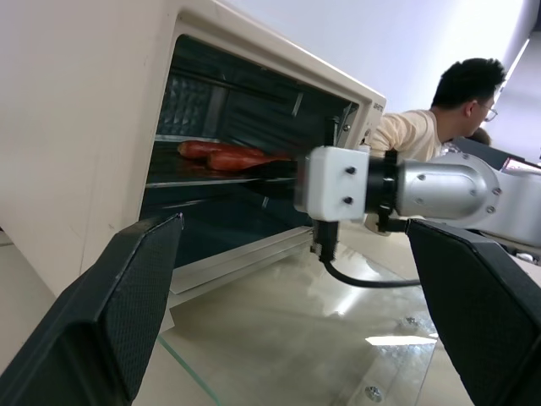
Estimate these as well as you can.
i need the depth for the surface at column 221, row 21 It's 15.0 cm away.
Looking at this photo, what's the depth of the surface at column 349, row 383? 23.9 cm.
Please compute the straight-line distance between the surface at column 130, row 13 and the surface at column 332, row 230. It comes to 16.7 cm.
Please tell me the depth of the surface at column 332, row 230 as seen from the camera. Somewhere near 22.8 cm.
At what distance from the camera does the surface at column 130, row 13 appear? The surface at column 130, row 13 sits about 14.5 cm away.
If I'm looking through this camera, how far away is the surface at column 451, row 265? Looks like 7.9 cm.
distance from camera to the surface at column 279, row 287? 32.2 cm.
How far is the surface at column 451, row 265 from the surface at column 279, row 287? Straight line: 25.4 cm.
